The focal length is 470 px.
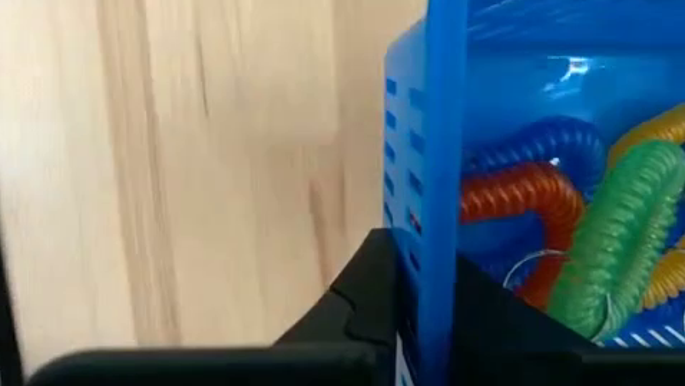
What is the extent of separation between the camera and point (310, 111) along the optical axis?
0.23 m

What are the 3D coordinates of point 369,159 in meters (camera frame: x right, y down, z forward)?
(0.013, -0.016, 0.228)

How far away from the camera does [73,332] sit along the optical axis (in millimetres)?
257

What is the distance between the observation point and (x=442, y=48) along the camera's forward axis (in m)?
0.06

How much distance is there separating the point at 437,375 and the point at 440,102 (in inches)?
1.58

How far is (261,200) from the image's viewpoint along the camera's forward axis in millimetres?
235

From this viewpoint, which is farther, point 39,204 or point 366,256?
point 39,204

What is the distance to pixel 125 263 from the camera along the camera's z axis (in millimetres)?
247

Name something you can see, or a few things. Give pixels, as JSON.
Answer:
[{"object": "blue basket", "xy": [508, 2]}]

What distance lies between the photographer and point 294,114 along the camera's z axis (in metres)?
0.23

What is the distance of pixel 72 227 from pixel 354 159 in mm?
150

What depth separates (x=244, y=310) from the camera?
0.25 meters

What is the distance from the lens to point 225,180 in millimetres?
235

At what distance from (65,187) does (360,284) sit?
221 millimetres

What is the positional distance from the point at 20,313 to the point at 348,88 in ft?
0.70

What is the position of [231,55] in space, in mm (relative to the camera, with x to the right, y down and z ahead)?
(-53, -66, 223)

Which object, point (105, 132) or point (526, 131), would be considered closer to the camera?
point (526, 131)

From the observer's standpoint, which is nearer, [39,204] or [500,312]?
[500,312]
